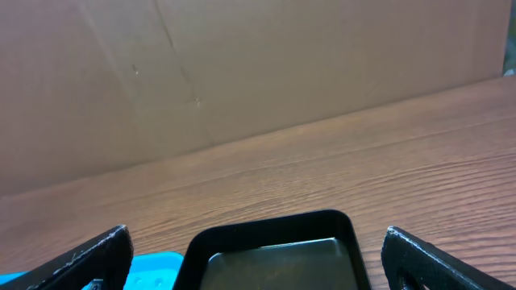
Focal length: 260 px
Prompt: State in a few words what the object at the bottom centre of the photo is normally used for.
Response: Holding or carrying items

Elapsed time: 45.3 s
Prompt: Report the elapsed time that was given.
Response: 45.3 s

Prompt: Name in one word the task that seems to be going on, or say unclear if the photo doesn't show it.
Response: Unclear

Prompt: How far must the end effector move forward until its tips are level with the black tray @ (274, 229)? Report lengths in centimeters.
Response: 16.9

Prompt: which way to nudge the arm for the black tray @ (274, 229), left or right
Response: right

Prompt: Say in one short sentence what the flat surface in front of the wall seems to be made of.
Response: It seems to be made of wood.

